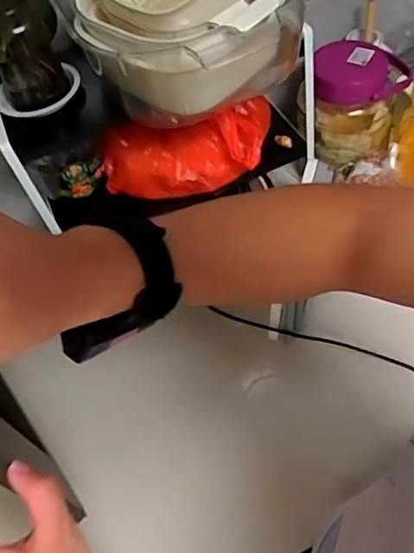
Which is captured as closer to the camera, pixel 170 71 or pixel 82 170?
pixel 170 71

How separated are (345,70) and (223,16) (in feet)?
1.009

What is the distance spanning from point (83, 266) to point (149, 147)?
0.458m

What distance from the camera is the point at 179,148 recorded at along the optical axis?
2.439ft

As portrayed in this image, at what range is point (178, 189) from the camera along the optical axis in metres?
0.755

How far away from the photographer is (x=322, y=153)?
2.815 ft

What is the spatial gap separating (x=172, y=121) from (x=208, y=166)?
5.67 inches

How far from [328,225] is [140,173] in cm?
41.0

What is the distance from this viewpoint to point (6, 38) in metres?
0.588

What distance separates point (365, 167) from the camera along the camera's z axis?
2.707 ft

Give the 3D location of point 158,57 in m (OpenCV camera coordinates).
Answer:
(-0.048, -0.219, 0.520)

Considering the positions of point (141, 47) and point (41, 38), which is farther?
point (41, 38)

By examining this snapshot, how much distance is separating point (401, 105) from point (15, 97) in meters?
0.598

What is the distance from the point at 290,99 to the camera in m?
0.848

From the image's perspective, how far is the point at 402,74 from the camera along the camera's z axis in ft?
2.754

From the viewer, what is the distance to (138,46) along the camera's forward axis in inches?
20.79

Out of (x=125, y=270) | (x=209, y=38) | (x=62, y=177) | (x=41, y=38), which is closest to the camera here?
(x=125, y=270)

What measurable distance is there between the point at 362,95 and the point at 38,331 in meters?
0.680

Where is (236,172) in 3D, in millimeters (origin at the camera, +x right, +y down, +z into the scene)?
(42, -147, 744)

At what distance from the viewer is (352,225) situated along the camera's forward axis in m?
0.382

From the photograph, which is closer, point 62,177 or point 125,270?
point 125,270

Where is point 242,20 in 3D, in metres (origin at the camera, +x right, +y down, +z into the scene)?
(0.039, -0.282, 0.571)

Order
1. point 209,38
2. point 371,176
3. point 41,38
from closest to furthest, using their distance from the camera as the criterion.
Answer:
point 209,38 < point 41,38 < point 371,176
